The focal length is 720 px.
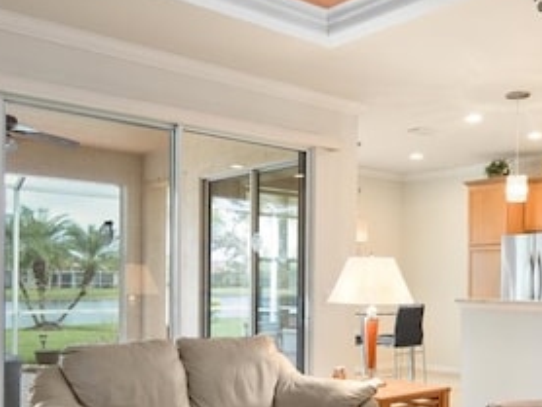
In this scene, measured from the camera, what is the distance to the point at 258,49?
452cm

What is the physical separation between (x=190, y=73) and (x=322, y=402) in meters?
2.42

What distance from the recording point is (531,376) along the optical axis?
16.5 feet

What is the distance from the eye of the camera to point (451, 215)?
8.79 metres

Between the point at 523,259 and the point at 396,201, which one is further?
the point at 396,201

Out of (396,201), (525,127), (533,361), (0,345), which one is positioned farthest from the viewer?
(396,201)

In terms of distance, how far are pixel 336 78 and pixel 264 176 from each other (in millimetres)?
925

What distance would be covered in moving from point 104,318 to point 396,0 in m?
2.58

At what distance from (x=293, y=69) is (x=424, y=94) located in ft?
3.64

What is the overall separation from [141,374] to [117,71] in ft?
6.67

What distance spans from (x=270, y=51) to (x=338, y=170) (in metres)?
1.34

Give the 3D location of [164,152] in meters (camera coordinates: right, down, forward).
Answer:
(-0.67, -0.31, 4.90)

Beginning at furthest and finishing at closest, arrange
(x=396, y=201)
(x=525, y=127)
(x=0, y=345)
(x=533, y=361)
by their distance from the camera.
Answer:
(x=396, y=201) > (x=525, y=127) > (x=533, y=361) > (x=0, y=345)

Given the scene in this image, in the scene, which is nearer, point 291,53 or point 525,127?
point 291,53

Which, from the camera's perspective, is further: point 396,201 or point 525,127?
point 396,201

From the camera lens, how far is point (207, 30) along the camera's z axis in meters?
4.23

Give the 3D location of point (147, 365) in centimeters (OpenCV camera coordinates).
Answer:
(-58, 77, 345)

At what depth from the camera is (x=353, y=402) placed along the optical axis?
11.3 feet

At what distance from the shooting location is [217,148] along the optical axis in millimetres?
5230

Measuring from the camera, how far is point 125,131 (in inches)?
189

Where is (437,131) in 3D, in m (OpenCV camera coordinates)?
(1.57, -0.67, 6.67)

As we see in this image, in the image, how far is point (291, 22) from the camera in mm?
4165

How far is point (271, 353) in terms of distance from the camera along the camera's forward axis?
3871 mm
